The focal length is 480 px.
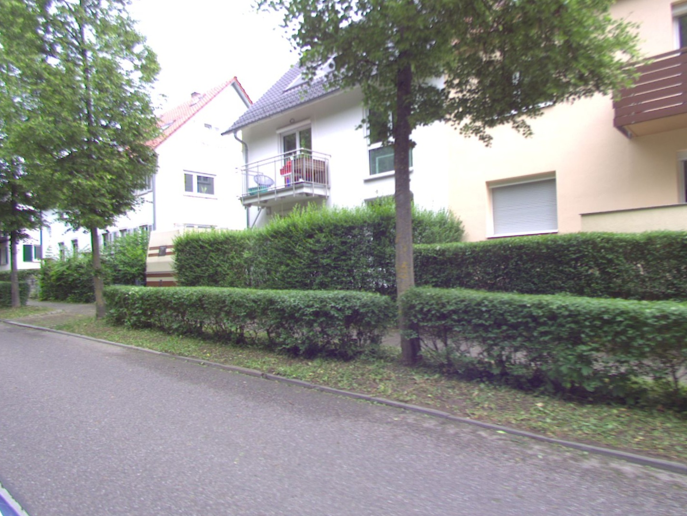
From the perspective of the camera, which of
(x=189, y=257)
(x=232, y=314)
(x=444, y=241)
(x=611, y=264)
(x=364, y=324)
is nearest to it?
(x=364, y=324)

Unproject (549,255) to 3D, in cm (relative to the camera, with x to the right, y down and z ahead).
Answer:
(348, -4, 790)

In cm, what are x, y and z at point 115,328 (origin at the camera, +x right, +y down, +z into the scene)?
(-542, 163, 1171)

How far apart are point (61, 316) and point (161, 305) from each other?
30.4 ft

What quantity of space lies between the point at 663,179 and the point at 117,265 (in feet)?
60.9

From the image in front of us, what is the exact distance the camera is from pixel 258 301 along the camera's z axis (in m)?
7.72

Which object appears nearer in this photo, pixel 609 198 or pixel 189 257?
pixel 609 198

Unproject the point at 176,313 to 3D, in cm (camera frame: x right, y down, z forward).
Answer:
(-342, 111, 1004)

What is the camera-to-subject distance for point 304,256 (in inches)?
473

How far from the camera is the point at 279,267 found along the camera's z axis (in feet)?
42.0

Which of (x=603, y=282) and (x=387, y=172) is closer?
(x=603, y=282)

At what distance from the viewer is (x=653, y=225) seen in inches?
302

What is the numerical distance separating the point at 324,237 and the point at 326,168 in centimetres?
453

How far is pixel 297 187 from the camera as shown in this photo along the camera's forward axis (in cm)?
1496

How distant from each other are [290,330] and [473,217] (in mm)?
6583

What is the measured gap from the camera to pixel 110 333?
11.2 meters

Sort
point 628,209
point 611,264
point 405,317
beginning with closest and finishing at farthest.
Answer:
1. point 405,317
2. point 611,264
3. point 628,209

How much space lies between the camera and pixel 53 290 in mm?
24851

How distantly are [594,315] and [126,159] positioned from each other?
11506 millimetres

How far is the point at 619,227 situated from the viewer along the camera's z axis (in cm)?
805

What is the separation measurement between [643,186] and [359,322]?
6.98m

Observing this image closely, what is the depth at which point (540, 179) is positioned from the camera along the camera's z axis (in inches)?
440

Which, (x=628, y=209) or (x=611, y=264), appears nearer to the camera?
(x=611, y=264)
